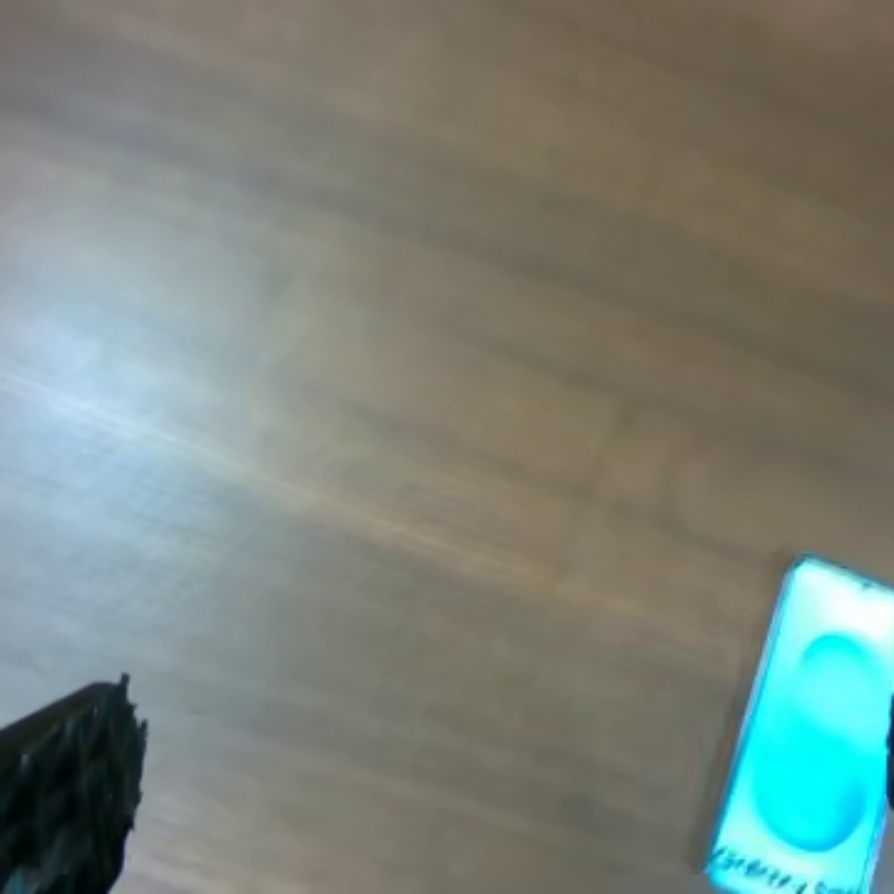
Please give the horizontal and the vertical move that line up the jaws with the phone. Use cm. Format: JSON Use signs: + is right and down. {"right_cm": 11.8, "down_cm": 22.4}
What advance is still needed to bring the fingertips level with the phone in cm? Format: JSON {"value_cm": 16.9}
